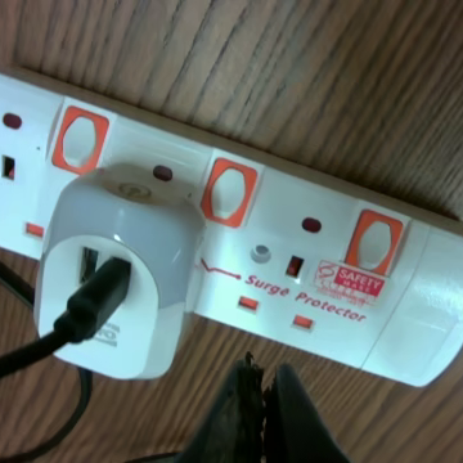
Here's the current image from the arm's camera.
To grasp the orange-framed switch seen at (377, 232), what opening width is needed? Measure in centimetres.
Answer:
roughly 1.6 centimetres
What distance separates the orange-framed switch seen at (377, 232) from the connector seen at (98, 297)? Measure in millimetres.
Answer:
I get 92 millimetres.
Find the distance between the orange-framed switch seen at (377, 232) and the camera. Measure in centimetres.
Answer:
Maybe 14.6 centimetres.
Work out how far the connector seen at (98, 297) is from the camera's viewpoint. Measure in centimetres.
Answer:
It's about 10.5 centimetres away.
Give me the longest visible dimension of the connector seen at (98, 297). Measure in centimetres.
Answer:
Best guess, 2.5 centimetres.
